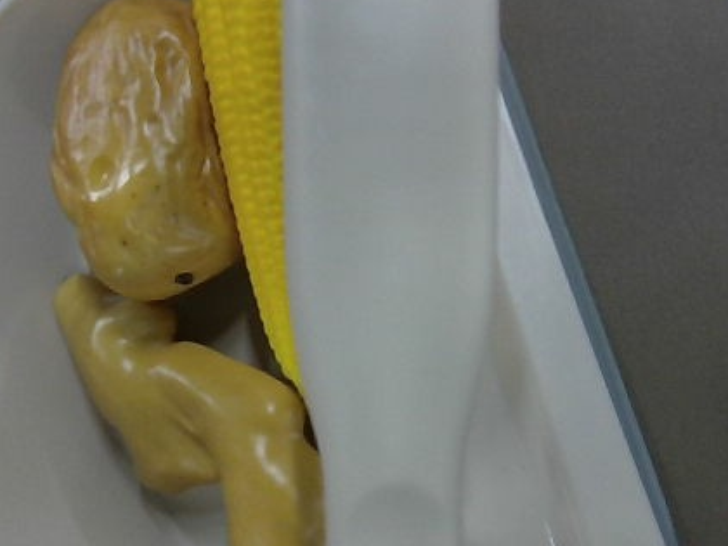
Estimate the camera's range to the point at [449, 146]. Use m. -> ~0.115 meters
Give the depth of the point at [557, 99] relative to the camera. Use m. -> ~0.227 meters
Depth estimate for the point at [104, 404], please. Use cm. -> ~23.2 centimeters
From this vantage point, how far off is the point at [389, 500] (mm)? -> ~115 millimeters
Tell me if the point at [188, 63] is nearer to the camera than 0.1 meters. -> no
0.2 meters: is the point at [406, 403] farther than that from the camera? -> no
